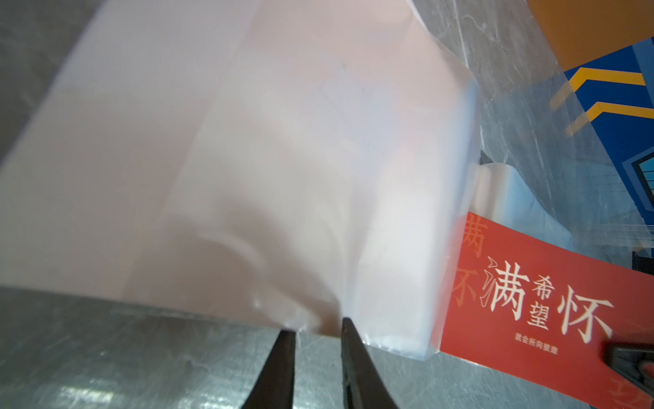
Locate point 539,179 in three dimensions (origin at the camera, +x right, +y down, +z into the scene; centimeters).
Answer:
(26.0, -2.4, 27.0)

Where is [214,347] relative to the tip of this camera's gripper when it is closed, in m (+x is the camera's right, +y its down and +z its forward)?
(-0.047, 0.011, 0.007)

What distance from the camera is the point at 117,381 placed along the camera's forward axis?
0.282 ft

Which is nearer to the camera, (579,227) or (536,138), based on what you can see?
(536,138)

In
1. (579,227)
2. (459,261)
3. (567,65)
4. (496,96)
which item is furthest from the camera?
(567,65)

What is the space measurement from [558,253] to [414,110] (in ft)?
0.516

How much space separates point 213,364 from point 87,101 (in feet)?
0.366

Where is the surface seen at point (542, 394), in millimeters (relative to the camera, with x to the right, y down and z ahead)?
(237, 193, 244)

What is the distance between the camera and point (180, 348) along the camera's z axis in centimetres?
9.6

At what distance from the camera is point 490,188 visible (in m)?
0.176

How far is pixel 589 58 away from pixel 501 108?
271mm

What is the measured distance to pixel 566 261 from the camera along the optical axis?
0.172 metres

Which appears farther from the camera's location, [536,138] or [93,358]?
[536,138]

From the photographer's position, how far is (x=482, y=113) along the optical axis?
0.218 m

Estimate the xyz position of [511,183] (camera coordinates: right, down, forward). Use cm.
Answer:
(14.7, -1.3, 17.5)

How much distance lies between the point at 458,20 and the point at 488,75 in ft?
0.193

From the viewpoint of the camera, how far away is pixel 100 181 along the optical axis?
0.284 ft

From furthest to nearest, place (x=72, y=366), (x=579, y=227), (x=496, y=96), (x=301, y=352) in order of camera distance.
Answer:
(x=579, y=227), (x=496, y=96), (x=301, y=352), (x=72, y=366)

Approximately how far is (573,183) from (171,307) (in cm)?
48.1

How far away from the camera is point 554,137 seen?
0.984 feet

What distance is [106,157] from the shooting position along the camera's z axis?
8.8 centimetres

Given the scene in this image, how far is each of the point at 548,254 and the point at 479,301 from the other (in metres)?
0.066

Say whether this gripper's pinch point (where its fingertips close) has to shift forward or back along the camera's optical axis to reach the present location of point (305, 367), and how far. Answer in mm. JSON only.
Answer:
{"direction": "forward", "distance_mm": 26}

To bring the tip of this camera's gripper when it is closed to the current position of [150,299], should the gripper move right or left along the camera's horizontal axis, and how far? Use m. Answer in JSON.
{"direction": "left", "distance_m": 0.068}

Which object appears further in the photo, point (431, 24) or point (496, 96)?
point (496, 96)

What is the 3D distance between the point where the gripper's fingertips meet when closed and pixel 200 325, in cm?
5.2

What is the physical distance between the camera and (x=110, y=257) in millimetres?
87
